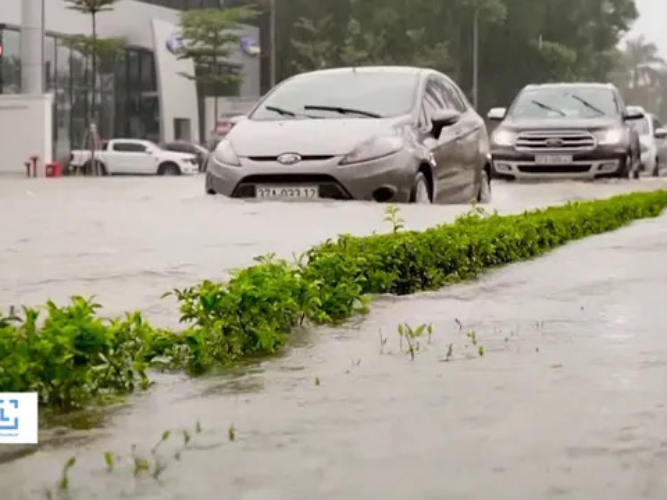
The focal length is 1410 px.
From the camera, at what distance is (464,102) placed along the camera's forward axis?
1203 cm

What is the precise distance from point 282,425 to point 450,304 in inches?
88.5

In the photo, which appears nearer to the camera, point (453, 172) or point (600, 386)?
point (600, 386)

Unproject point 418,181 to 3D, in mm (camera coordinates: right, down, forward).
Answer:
(614, -494, 10136)

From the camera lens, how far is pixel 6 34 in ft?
16.8

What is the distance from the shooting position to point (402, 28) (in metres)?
17.5

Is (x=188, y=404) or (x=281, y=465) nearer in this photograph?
(x=281, y=465)

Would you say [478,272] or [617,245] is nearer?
[478,272]

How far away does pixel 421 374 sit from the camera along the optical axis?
359 cm

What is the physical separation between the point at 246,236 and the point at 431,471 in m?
5.06

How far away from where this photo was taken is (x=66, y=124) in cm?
750

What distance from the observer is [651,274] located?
6.28 m

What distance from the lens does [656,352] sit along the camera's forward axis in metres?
4.04

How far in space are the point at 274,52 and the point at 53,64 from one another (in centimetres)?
791

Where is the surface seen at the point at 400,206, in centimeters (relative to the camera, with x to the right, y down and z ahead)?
(47, -30, 976)

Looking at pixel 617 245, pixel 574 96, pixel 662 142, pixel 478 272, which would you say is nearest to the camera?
pixel 478 272

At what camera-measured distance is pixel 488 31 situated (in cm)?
1898

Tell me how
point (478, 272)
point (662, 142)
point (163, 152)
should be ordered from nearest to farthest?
point (478, 272) → point (662, 142) → point (163, 152)

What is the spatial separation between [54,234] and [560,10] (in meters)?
14.5

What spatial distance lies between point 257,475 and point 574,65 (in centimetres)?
2136

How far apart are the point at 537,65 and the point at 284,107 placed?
39.8ft

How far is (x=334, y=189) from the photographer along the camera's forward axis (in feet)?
31.3

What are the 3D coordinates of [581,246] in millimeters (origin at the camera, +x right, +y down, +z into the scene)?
(1364, -19, 7784)
